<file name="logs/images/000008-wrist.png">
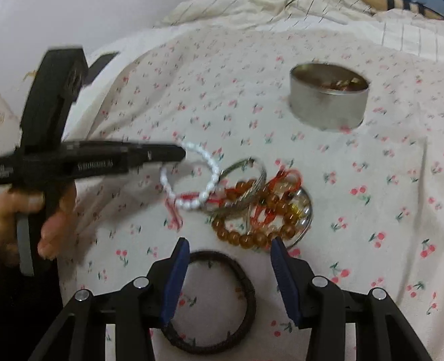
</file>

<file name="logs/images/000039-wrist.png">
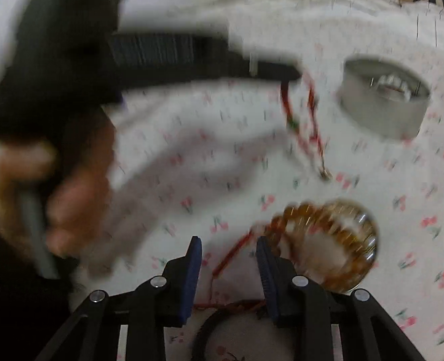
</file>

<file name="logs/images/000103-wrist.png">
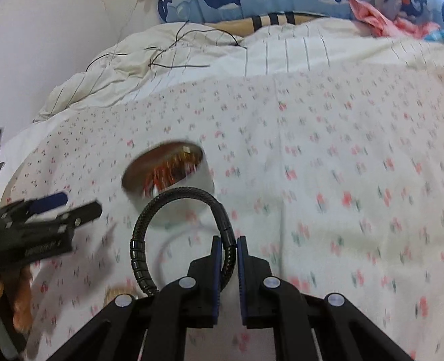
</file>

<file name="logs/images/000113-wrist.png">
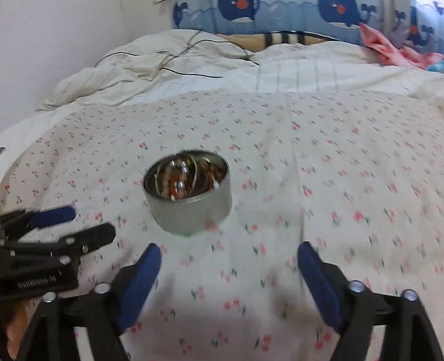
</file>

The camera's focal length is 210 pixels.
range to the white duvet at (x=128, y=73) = 0.66 metres
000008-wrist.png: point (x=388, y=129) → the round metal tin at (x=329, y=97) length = 0.08 metres
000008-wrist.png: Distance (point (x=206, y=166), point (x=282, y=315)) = 0.17 metres
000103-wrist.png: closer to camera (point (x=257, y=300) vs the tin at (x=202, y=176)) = point (x=257, y=300)
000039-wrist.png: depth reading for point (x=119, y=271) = 0.15 metres
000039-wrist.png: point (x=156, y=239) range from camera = 0.16 metres
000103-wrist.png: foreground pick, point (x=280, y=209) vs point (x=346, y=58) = point (x=280, y=209)
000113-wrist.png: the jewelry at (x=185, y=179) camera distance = 0.23 metres
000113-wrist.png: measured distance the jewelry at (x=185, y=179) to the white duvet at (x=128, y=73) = 0.68 metres
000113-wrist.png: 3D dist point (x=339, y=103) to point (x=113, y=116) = 0.59 metres
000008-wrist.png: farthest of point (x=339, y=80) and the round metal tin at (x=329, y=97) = point (x=339, y=80)
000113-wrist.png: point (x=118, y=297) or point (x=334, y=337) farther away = point (x=334, y=337)
